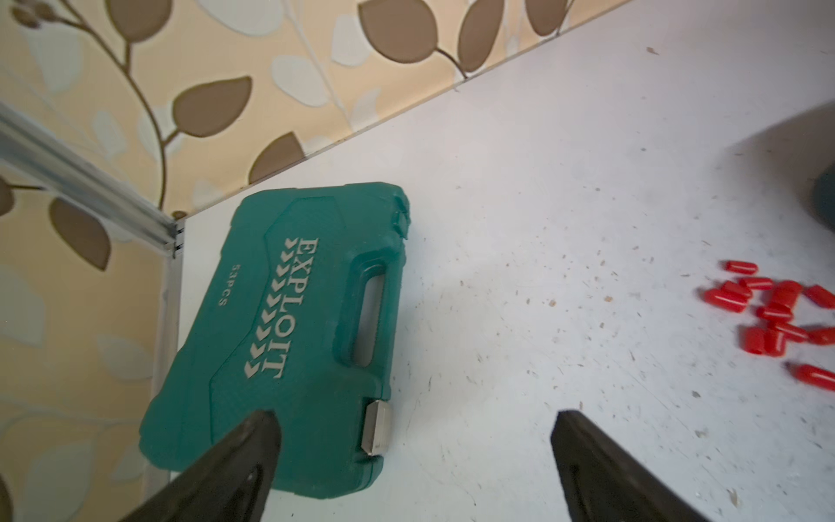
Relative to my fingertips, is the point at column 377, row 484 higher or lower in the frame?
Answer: lower
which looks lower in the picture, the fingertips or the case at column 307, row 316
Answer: the fingertips
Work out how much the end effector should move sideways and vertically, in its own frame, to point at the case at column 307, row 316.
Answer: left 8.9 centimetres; down 5.9 centimetres
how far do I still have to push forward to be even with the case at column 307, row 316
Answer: 13.0 centimetres
